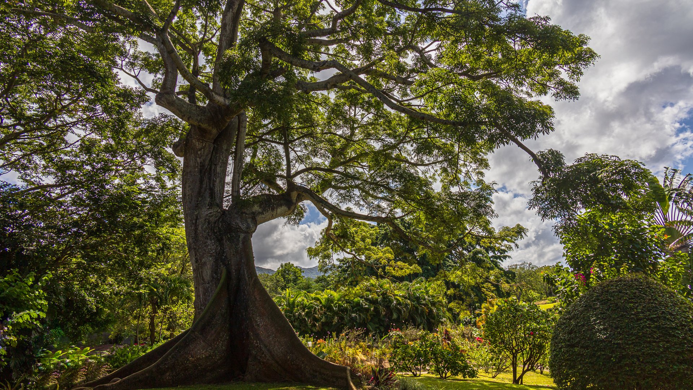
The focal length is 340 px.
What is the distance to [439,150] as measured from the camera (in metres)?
8.96

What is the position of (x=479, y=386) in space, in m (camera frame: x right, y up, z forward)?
(2.77, -3.99, 7.01)

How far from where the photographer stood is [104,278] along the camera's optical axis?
9.92 meters

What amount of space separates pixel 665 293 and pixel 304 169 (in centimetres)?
781

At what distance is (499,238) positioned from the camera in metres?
8.98

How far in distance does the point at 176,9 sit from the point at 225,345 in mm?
6479

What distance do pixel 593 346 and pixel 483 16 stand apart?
5.58 metres

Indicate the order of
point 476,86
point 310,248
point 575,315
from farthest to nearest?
point 310,248
point 476,86
point 575,315

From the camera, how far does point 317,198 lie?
9.12 meters

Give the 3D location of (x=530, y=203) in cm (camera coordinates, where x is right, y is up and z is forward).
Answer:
(293, -14, 536)

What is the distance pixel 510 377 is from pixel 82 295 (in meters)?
12.7

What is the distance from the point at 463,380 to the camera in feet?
27.6

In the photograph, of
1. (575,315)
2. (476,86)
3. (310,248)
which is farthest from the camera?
(310,248)

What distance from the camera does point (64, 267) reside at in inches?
348

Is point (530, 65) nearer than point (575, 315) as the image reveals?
No

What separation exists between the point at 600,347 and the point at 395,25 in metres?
7.34

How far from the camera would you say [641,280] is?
546cm

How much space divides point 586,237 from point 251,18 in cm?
1092

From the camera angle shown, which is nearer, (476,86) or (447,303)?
(476,86)

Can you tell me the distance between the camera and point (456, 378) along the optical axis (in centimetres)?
869

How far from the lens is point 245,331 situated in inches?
241

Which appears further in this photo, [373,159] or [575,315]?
[373,159]

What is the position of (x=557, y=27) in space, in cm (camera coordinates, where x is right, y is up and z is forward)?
(363, 289, 580)
